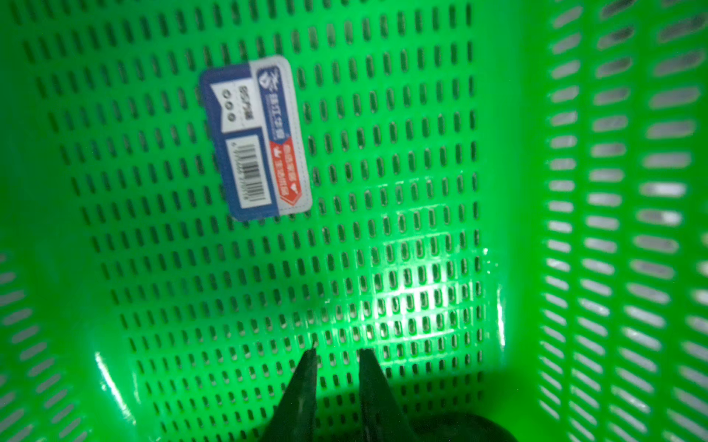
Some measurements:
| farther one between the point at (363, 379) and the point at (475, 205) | the point at (475, 205) |
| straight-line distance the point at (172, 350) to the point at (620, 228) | 19.3 centimetres |
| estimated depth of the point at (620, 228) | 8.4 centimetres |
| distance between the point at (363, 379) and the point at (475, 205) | 8.6 centimetres |
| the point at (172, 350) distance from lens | 12.4 centimetres |
